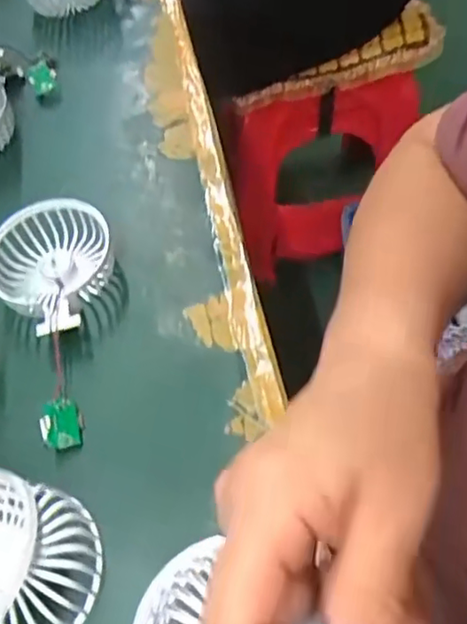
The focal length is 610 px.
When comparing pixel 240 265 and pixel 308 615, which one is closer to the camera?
pixel 308 615

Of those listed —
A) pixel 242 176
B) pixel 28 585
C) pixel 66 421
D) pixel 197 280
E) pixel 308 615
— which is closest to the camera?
pixel 308 615

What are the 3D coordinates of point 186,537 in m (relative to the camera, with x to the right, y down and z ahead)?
(-0.031, 0.144, 0.400)

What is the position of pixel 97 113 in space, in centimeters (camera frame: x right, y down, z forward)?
(-12.7, -18.5, 56.0)

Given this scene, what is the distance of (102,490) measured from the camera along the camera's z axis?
0.397 m

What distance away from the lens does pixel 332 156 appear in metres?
1.113

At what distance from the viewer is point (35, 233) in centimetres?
45.2

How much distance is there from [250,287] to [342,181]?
0.802 metres

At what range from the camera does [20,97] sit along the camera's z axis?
576 mm

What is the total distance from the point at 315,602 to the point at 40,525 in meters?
0.179

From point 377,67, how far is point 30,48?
0.559 metres

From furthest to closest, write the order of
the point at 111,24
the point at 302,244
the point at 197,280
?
1. the point at 302,244
2. the point at 111,24
3. the point at 197,280

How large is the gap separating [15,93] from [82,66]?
0.238 ft

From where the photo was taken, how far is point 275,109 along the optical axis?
3.313ft

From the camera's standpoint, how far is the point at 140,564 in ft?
1.268

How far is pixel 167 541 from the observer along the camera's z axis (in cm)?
39.6

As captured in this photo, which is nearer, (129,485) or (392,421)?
(392,421)

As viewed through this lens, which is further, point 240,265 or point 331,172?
point 331,172

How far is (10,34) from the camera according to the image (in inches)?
26.89

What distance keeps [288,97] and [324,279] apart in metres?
0.519

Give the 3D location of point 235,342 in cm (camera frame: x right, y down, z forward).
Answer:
(0.1, 1.9, 39.6)

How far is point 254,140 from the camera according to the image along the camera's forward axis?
1066 mm

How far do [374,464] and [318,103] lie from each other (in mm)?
916
